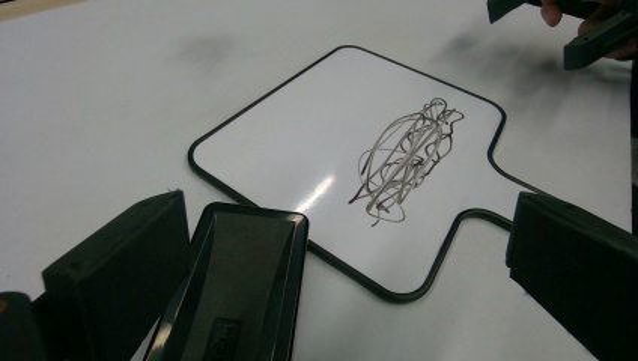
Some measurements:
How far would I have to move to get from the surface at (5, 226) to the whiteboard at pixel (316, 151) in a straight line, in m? 0.172 meters.
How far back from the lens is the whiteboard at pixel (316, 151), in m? 0.217 meters.
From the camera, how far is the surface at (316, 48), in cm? 31.6 centimeters.
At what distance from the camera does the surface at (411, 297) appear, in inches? 6.1 inches.
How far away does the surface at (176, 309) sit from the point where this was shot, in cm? 12.0 centimeters.
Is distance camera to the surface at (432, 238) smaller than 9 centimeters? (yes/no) No.
